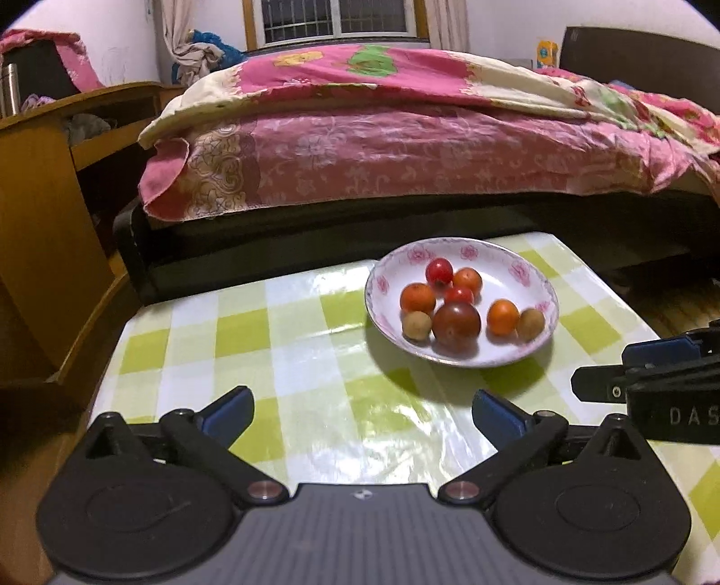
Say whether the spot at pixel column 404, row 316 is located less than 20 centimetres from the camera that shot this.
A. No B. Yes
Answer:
A.
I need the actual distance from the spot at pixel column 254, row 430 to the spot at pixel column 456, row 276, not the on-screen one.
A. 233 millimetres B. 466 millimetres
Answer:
A.
